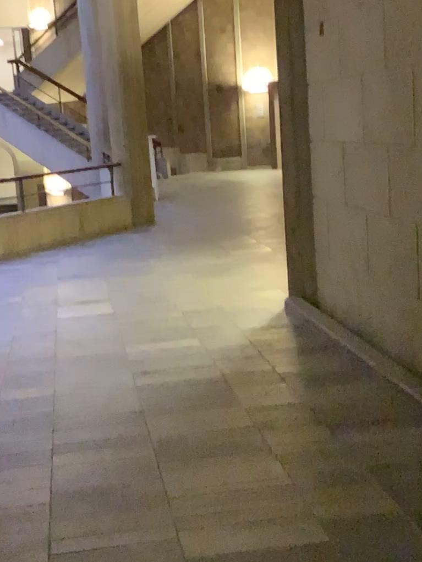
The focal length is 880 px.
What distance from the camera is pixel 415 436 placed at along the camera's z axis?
385cm

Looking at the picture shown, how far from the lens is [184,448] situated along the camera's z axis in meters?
3.90

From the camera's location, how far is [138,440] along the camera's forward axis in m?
4.03

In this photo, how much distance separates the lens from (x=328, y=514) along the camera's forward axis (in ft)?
10.4

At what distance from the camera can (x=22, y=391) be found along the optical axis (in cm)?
487

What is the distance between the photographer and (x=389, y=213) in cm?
475

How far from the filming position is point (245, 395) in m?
4.56
